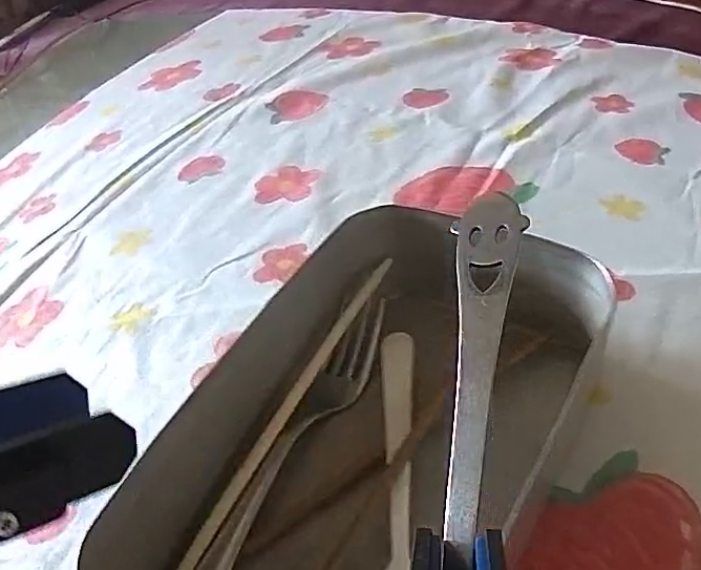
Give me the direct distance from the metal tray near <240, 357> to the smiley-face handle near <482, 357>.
Somewhere around 12.6 centimetres.
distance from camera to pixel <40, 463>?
That's 12.0 centimetres.
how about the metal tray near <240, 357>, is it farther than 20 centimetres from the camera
Yes.
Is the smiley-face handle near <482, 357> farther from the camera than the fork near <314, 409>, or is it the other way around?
Probably the fork.
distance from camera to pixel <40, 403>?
About 14.7 centimetres.
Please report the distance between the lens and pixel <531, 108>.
It's roughly 45.6 centimetres from the lens.
